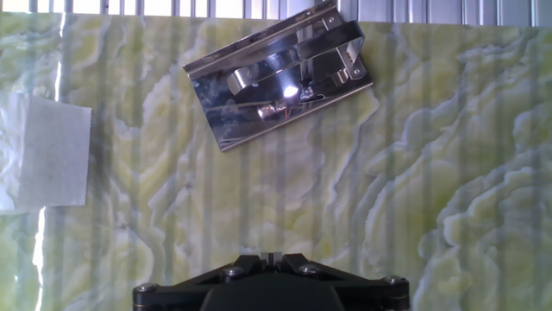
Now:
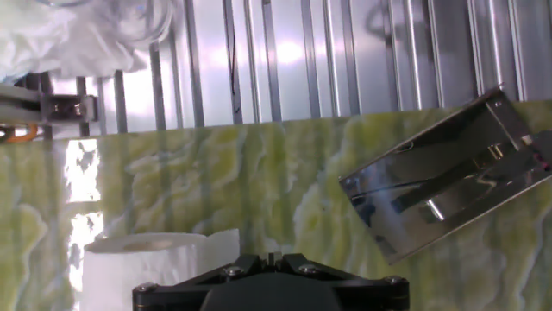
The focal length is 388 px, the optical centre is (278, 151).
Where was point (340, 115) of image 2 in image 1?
[197, 16]
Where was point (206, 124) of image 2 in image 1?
[74, 11]
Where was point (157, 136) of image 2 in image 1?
[28, 17]
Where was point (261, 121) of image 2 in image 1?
[125, 13]
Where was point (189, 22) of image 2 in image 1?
out of view
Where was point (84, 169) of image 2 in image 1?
out of view
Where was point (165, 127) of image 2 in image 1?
[36, 10]
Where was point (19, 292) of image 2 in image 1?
out of view
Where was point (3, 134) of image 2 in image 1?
out of view
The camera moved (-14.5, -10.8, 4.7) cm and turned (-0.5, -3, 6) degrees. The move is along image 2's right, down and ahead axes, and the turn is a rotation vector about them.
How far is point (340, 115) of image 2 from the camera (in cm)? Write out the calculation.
Match in image 1: (197, 16)
Lens distortion: small
Without the rotation = (197, 16) rotated by (0.5, 3, -6) degrees = (204, 22)
Disparity in x = 204 - 340 = -136 px
Pixels from centre = 204 - 278 = -74 px
Depth = (focal length × move right - pixels from centre × move ahead) / disparity = (388 × (-14.5) - (-74) × 4.7) / (-136) = (-5626 - (-347.8)) / (-136) = -5278.2 / (-136) = 38.8 cm
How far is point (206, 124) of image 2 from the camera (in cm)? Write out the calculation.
Match in image 1: (74, 11)
Lens distortion: small
Without the rotation = (74, 11) rotated by (0.5, 3, -6) degrees = (85, 31)
Disparity in x = 85 - 206 = -121 px
Pixels from centre = 85 - 278 = -193 px
Depth = (focal length × move right - pixels from centre × move ahead) / disparity = (388 × (-14.5) - (-193) × 4.7) / (-121) = (-5626 - (-907.1)) / (-121) = -4718.9 / (-121) = 39.0 cm
